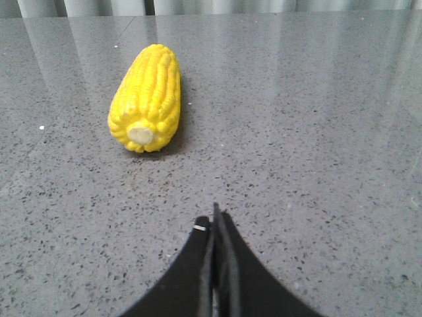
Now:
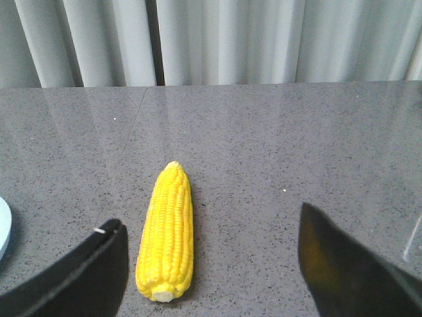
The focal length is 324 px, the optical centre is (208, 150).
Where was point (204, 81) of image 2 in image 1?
[197, 13]
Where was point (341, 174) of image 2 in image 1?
[349, 66]
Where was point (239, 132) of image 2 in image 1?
[235, 42]
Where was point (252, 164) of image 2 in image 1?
[250, 62]
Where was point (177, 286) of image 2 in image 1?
[158, 124]
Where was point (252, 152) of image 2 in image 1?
[250, 54]
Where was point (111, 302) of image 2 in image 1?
on the gripper
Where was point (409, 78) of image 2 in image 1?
[417, 8]
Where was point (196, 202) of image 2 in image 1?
[186, 87]
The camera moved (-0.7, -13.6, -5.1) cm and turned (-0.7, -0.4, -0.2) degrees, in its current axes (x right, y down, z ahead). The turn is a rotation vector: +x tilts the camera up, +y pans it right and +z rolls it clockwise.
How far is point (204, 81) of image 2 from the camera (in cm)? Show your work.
Match in image 1: (197, 13)
Lens distortion: small
With the camera's turn undone = (197, 13) rotated by (0.7, 0.4, 0.2) degrees = (200, 8)
Shift in y = 8 − 81 = -73 px
Pixels from centre = 8 − 150 = -142 px
Depth = (focal length × move down − pixels from centre × move ahead) / shift = (324 × (-13.6) − (-142) × (-5.1)) / (-73) = (-4406.4 − 724.2) / (-73) = -5130.6 / (-73) = 70.3 cm
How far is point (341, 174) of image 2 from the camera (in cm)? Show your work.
Match in image 1: (349, 66)
Lens distortion: small
With the camera's turn undone = (349, 66) rotated by (0.7, 0.4, 0.2) degrees = (352, 62)
Shift in y = 62 − 174 = -112 px
Pixels from centre = 62 − 150 = -88 px
Depth = (focal length × move down − pixels from centre × move ahead) / shift = (324 × (-13.6) − (-88) × (-5.1)) / (-112) = (-4406.4 − 448.8) / (-112) = -4855.2 / (-112) = 43.4 cm
